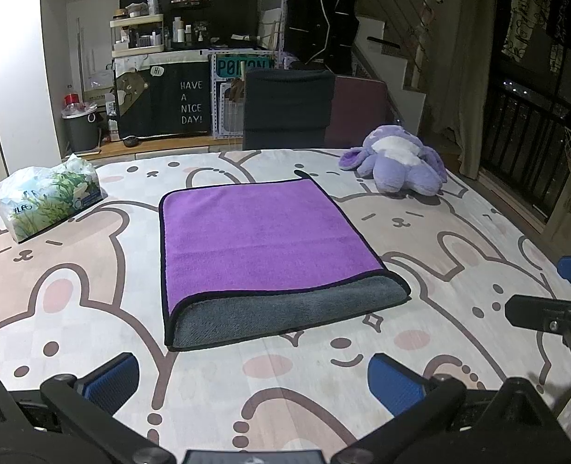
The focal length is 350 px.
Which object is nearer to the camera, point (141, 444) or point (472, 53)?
point (141, 444)

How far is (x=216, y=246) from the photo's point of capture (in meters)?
0.469

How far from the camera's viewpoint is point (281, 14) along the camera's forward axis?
6.057 ft

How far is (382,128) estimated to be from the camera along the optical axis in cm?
74.5

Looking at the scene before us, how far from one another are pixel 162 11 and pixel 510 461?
2.402 metres

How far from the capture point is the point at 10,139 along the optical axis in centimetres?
168.2

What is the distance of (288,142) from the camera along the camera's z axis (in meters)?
1.457

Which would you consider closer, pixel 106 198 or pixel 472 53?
pixel 106 198

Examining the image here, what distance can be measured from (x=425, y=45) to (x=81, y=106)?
2.459m

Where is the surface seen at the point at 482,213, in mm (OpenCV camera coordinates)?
(425, -52, 665)

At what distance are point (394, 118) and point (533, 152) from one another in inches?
49.92

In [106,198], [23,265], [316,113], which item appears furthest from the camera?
[316,113]

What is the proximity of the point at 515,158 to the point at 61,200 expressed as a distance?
319.2 centimetres

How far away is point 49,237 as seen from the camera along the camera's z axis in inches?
18.16

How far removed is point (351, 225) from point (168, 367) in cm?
36.0

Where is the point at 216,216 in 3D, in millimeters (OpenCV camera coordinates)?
(-106, -25, 531)

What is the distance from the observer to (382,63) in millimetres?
2179

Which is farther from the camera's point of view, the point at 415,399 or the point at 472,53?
the point at 472,53

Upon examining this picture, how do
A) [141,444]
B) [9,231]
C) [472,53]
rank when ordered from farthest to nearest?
[472,53]
[9,231]
[141,444]

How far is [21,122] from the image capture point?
65.29 inches

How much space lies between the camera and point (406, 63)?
2.221m

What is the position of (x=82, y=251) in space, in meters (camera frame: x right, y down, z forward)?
(-0.295, 0.021, 0.443)

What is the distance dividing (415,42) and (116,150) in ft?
7.320
